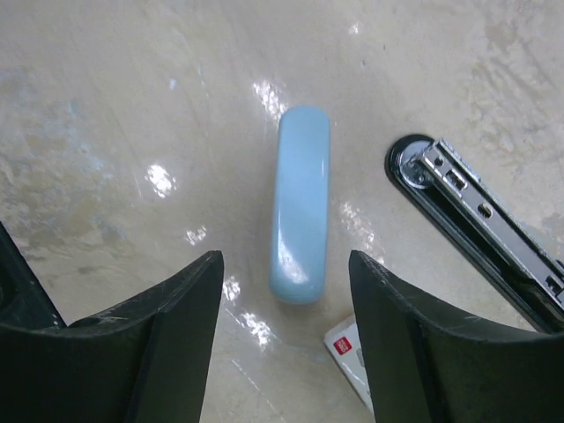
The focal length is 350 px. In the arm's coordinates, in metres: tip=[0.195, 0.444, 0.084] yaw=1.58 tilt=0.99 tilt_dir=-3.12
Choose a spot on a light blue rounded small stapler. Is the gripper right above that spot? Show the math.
Light blue rounded small stapler: at (298, 248)
Spot straight below the gripper: (286, 258)
Offset right in the picture ≈ 0.005 m
Offset up in the picture ≈ 0.005 m
Picture right, in the arm's axes = (cos(yaw), sin(yaw)) = (cos(1.58), sin(1.58)) = (-0.009, 1.000)
Picture up, in the arm's axes = (-sin(yaw), cos(yaw)) = (-1.000, -0.009)
Move = offset right × picture right + offset up × picture up = 0.005 × (-0.009, 1.000) + 0.005 × (-1.000, -0.009) = (-0.005, 0.005) m
New position = tip + move = (0.195, 0.444) + (-0.005, 0.005) = (0.190, 0.449) m
Distance to move = √((-0.005)² + 0.005²) = 0.007 m
Lined up (within 0.02 m)? 0.007 < 0.02, so yes
